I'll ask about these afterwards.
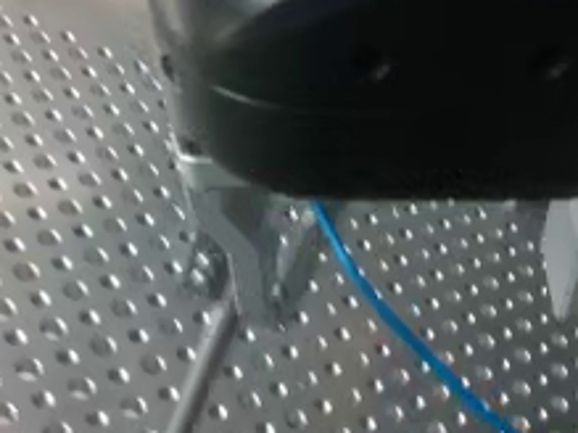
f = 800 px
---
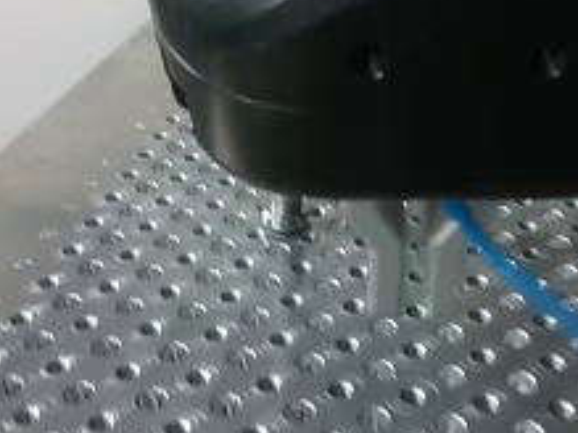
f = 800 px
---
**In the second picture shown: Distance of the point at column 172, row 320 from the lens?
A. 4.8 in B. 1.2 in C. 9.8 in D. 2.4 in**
C

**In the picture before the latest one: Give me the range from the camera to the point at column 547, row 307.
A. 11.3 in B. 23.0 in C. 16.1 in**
C

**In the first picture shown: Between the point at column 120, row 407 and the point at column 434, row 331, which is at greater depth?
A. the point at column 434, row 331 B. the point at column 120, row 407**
A

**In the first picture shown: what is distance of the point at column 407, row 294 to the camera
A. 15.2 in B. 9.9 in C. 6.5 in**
A

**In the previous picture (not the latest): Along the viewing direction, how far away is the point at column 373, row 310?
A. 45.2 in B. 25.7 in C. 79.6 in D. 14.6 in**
D

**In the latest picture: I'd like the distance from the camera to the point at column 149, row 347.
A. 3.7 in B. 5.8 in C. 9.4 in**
C

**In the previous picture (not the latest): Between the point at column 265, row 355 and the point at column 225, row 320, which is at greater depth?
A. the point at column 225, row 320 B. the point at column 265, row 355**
B

